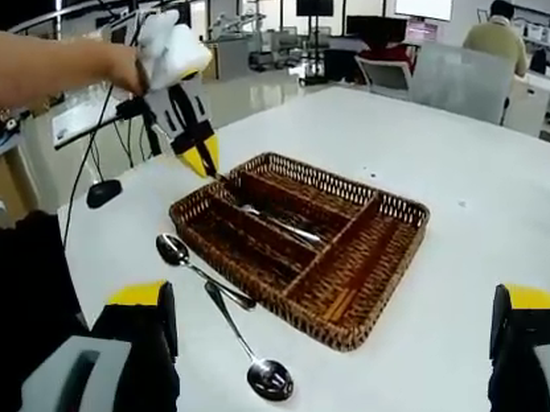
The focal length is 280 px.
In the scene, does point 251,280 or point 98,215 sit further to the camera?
point 98,215

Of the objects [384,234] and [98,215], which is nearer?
[384,234]

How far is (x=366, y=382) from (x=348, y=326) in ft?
0.246

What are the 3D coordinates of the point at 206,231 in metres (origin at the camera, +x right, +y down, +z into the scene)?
(-0.117, 0.046, 0.468)

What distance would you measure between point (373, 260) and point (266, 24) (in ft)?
22.104

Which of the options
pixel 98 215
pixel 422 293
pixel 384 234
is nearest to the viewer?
pixel 422 293

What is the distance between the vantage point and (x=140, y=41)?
9.04 inches

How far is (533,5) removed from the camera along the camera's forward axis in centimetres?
214.5

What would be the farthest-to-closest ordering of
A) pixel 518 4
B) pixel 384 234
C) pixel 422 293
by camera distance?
pixel 518 4, pixel 384 234, pixel 422 293

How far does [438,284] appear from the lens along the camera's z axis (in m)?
0.338

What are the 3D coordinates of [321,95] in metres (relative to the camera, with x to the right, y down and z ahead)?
(0.196, -0.478, 1.129)

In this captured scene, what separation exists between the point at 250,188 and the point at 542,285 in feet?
1.822

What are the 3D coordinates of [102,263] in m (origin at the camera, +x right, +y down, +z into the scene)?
(-0.308, 0.111, 0.419)

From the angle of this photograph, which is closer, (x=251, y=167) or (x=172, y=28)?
(x=172, y=28)

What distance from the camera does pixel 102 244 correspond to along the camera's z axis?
0.456 metres

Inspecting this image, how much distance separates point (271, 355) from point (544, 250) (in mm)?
495

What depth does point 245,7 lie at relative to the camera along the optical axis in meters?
5.610

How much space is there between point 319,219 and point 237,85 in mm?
4749

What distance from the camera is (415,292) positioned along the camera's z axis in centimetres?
33.6

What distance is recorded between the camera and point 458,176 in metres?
0.559

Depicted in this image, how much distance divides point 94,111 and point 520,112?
3080 mm

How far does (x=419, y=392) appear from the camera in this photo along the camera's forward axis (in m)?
0.223

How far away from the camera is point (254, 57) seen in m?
5.134
